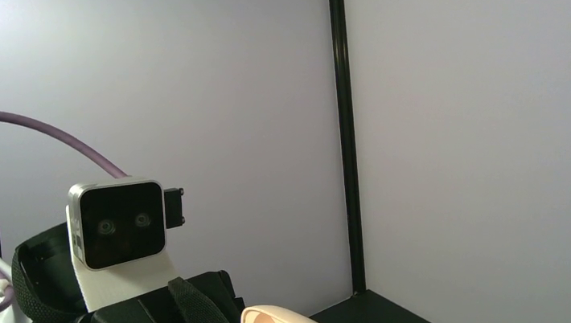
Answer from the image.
Compared with point column 34, row 186, is point column 152, row 191 closer to the camera?
Answer: yes
From this vantage point, how far off is point column 223, row 47?
Answer: Point column 223, row 47 lies at roughly 783 mm from the camera.
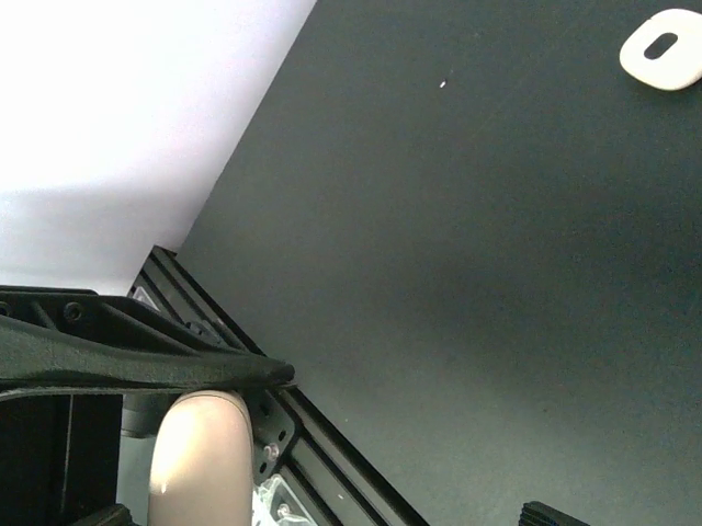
Compared with point column 252, row 198, is point column 415, row 147 closer to the camera?
Answer: yes
From this vantage point, how far off is point column 592, row 55?
Answer: Point column 592, row 55 lies at roughly 364 mm from the camera.
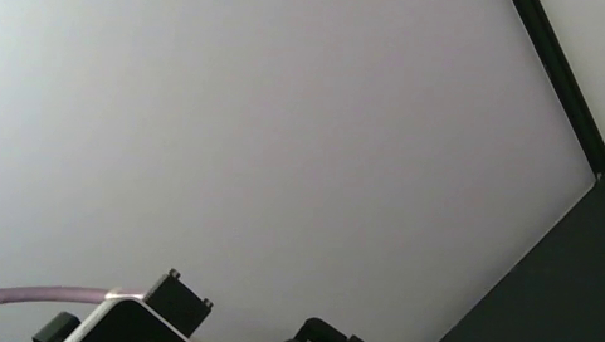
Compared with point column 87, row 55, is point column 389, row 171 closer to the camera?
Answer: no
From this vantage point, how far off is point column 369, row 64?
Answer: Point column 369, row 64 lies at roughly 784 mm from the camera.
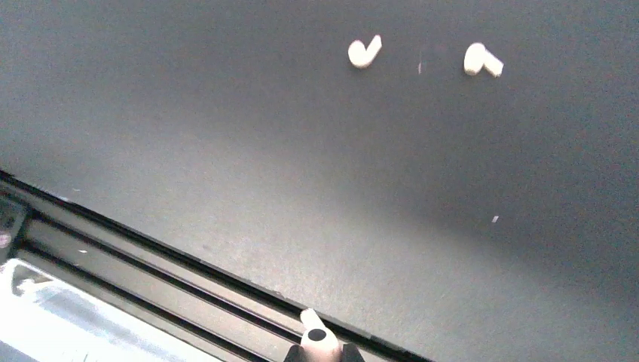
From this vantage point, how far off is point column 302, row 28?
Answer: Point column 302, row 28 lies at roughly 297 mm from the camera.
